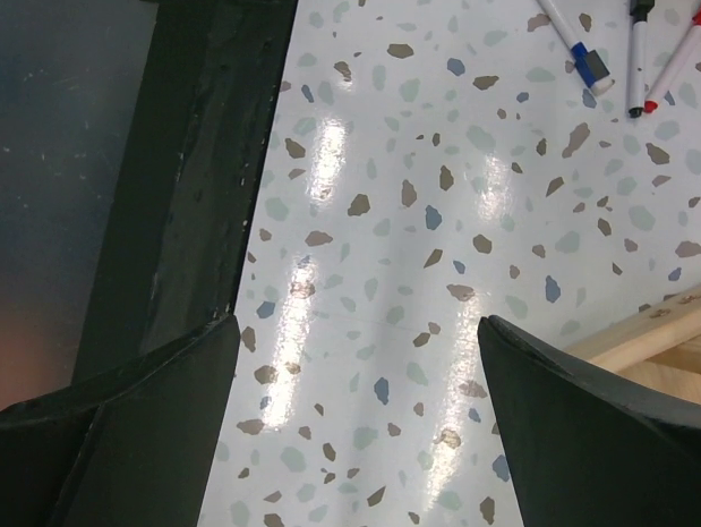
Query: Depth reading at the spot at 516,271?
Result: About 0.329 meters
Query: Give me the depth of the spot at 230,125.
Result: About 0.357 meters
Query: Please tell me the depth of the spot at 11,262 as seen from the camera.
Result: About 0.361 meters
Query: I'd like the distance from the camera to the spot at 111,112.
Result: About 0.365 meters
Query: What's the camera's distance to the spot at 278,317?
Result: About 0.343 meters
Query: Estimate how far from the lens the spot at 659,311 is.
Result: About 0.294 meters
